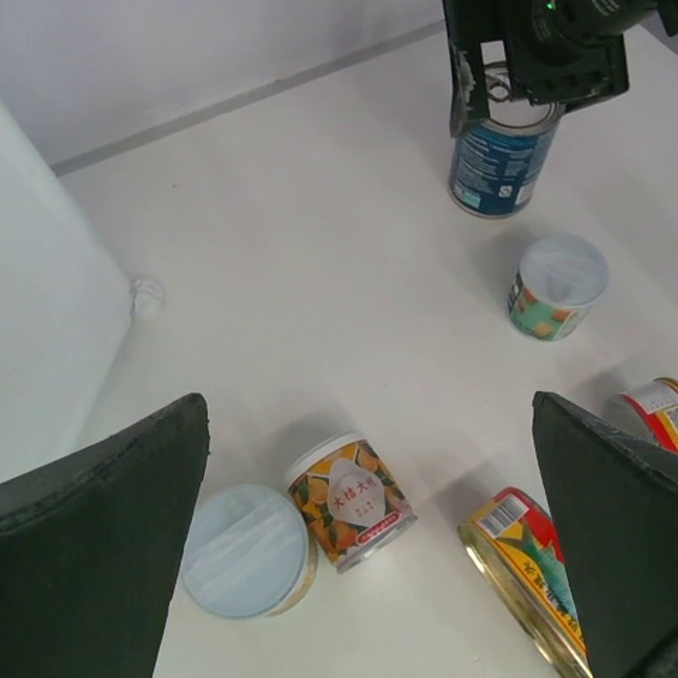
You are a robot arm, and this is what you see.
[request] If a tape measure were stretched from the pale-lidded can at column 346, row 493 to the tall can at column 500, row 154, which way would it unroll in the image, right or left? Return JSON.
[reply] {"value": "right"}
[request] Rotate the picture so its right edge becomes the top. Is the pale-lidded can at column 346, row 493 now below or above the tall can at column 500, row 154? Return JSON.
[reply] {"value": "below"}
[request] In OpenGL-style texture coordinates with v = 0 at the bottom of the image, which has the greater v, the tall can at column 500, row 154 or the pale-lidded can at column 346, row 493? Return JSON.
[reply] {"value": "the tall can"}
